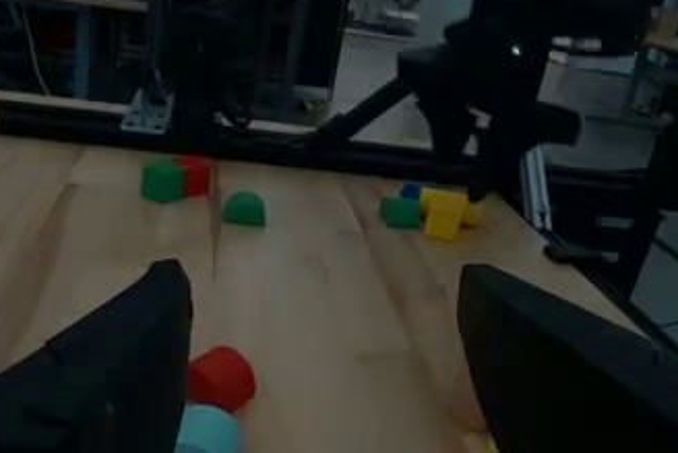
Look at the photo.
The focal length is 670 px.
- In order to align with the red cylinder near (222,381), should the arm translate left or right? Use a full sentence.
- In this image, the red cylinder near (222,381) sits on the gripper's left.
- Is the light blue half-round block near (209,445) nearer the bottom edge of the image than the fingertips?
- Yes.
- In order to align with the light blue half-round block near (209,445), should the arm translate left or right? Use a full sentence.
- In this image, the light blue half-round block near (209,445) sits on the gripper's left.
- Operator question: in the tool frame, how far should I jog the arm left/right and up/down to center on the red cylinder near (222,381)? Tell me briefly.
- You'd move 4.0 cm left and 16.9 cm down.
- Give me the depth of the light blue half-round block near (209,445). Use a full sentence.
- In camera coordinates, the light blue half-round block near (209,445) has a depth of 31.5 cm.
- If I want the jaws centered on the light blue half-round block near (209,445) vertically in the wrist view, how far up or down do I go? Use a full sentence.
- In the wrist view, the vertical jog that puts the tool tip in line with the light blue half-round block near (209,445) is 16.8 cm down.
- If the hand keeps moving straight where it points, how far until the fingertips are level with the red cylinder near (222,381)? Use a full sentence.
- The approach depth from the fingertips to the red cylinder near (222,381) is about 20.7 cm.
